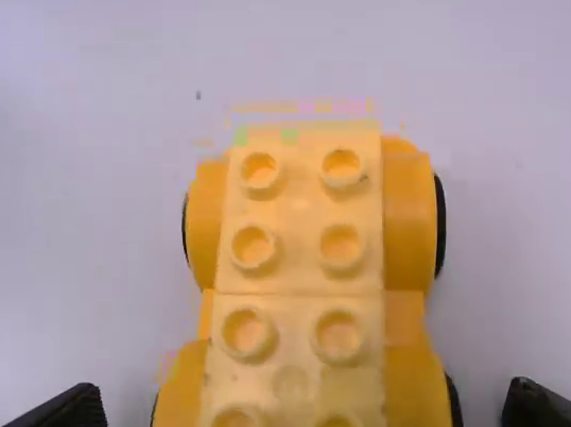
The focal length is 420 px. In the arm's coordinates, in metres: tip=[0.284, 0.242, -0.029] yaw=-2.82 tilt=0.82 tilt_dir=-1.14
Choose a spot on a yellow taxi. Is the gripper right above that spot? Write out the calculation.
Yellow taxi: pixel (298, 312)
Going straight down, the gripper lands at: (302, 405)
Offset right in the image ~ 0.003 m
Offset up in the image ~ 0.015 m
Image right, in the arm's axes = (cos(yaw), sin(yaw)) = (cos(-2.82), sin(-2.82)) = (-0.949, -0.316)
Image up, in the arm's axes = (-sin(yaw), cos(yaw)) = (0.316, -0.949)
Move = offset right * image right + offset up * image up = 0.003 * (-0.949, -0.316) + 0.015 * (0.316, -0.949) = (0.002, -0.015) m
Target = tip + move = (0.284, 0.242) + (0.002, -0.015) = (0.286, 0.227) m
Distance to move = sqrt(0.002**2 + (-0.015)**2) = 0.015 m
Lined up (within 0.02 m)? 0.015 < 0.02, so yes
